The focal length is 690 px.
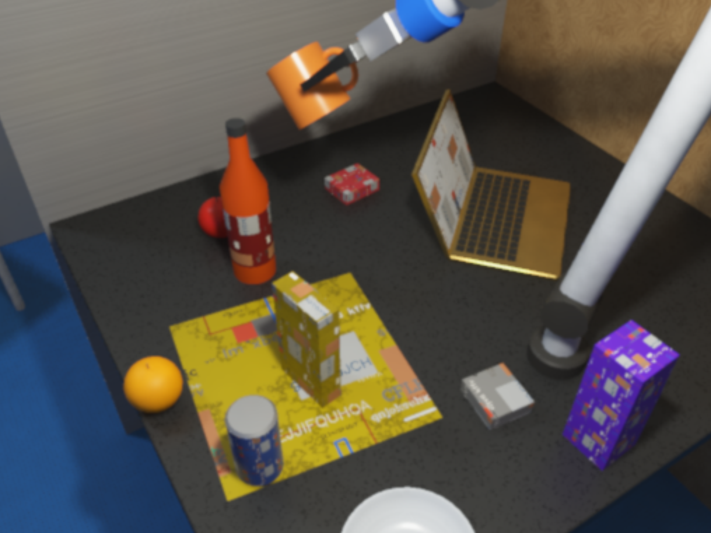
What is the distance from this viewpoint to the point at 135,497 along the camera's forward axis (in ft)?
5.53

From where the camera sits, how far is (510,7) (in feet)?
5.38

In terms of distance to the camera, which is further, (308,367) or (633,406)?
(308,367)

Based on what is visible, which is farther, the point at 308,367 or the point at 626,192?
the point at 308,367

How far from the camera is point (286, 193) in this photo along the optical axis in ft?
4.65

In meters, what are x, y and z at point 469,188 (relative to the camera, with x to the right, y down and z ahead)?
(0.235, -0.161, 1.412)

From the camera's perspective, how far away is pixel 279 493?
0.92 m

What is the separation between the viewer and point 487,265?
48.98 inches

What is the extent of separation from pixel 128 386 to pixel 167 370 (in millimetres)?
58

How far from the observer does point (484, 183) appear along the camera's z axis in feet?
4.67

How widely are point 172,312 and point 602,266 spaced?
693 millimetres

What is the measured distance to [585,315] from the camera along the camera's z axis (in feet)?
3.16

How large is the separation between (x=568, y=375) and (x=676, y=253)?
406 mm

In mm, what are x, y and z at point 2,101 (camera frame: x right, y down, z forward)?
(-591, -276, 1169)

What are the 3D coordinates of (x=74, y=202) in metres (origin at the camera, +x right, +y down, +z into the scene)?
(-0.544, -0.125, 1.348)

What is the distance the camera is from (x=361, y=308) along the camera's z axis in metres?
1.18

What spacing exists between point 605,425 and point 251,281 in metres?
0.63

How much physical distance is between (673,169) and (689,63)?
130mm

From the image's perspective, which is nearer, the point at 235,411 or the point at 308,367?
the point at 235,411

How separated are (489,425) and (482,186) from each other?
1.920 feet

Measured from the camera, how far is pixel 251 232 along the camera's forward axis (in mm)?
1142
